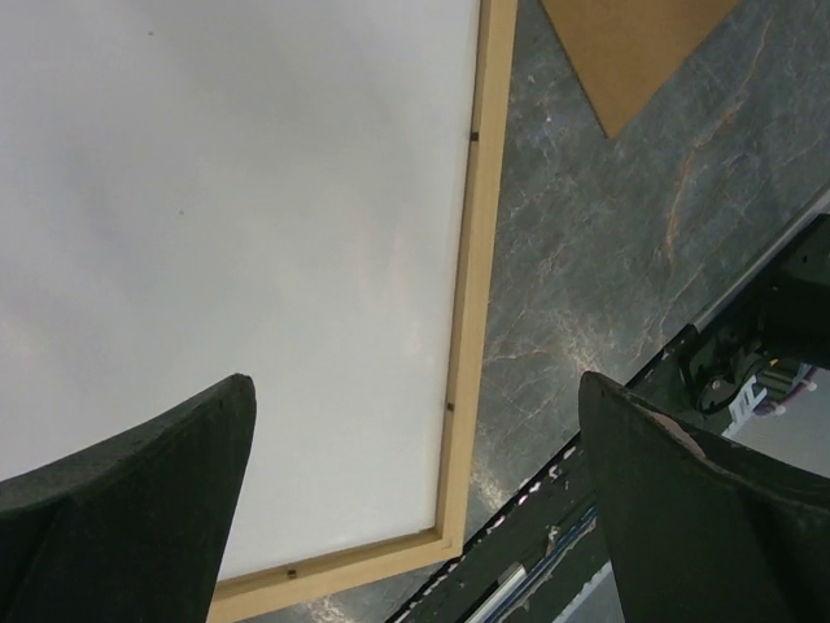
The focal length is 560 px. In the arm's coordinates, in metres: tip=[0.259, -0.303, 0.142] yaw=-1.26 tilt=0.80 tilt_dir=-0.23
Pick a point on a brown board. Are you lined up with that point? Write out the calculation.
Brown board: pixel (628, 38)
Going straight down, the gripper lands at: (284, 301)
Offset right in the picture: about 0.209 m
Offset up in the picture: about 0.135 m
Picture right, in the arm's axes = (cos(yaw), sin(yaw)) = (cos(-1.26), sin(-1.26)) = (0.306, -0.952)
Picture up, in the arm's axes = (-sin(yaw), cos(yaw)) = (0.952, 0.306)
Move = offset right * picture right + offset up * picture up = 0.209 * (0.306, -0.952) + 0.135 * (0.952, 0.306) = (0.192, -0.158) m
Goal = tip + move = (0.259, -0.303) + (0.192, -0.158) = (0.451, -0.461) m
Distance to move = sqrt(0.192^2 + (-0.158)^2) = 0.249 m
Lined up (within 0.02 m)? 0.249 >= 0.02, so no
